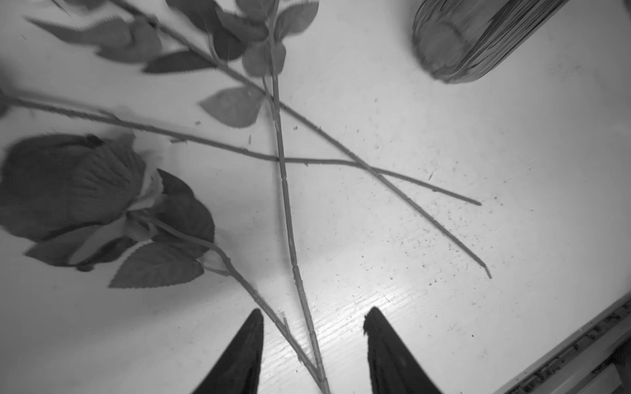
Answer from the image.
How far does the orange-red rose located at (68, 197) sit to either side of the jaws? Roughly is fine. Approximately 14 centimeters left.
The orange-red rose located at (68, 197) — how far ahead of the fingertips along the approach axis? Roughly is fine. The orange-red rose located at (68, 197): 5 centimeters.
